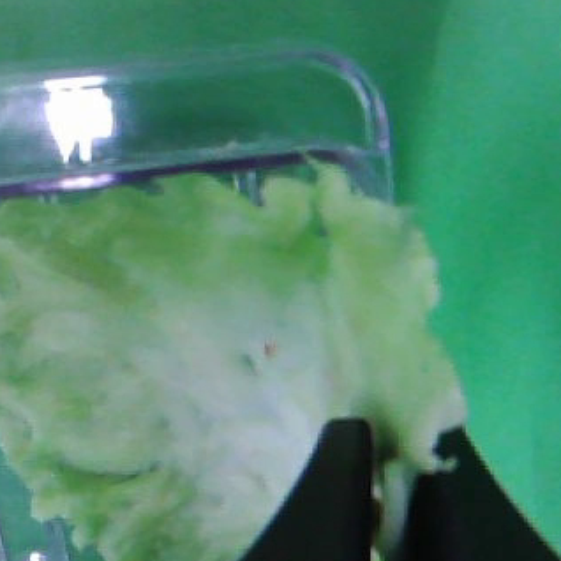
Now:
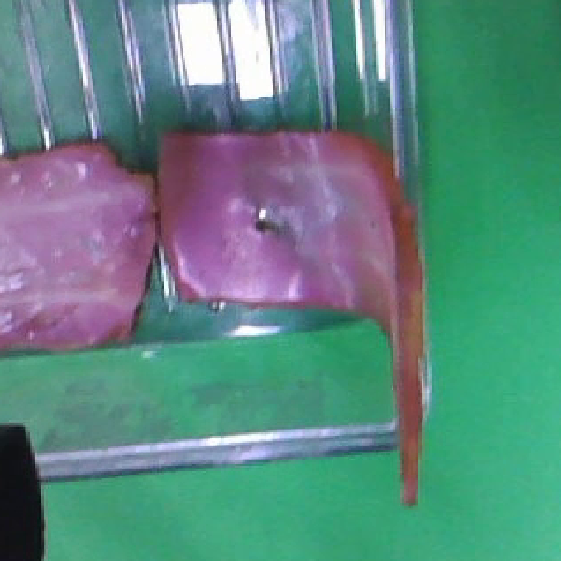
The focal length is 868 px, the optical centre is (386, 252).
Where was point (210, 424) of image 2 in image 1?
out of view
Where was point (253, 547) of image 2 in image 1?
out of view
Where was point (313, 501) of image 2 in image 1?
out of view
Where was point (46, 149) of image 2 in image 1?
out of view
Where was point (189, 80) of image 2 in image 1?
out of view
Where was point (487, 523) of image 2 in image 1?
out of view
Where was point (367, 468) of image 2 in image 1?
out of view
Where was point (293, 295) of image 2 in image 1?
out of view
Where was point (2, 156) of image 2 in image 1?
out of view
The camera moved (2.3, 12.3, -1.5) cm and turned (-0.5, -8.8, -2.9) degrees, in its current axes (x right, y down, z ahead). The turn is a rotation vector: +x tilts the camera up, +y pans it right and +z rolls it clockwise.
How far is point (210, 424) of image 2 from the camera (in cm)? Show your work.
In image 1: out of view, so can't triangulate
Estimated depth ≈ 18.6 cm
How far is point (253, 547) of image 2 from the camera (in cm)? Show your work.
In image 1: out of view, so can't triangulate
Estimated depth ≈ 24.1 cm
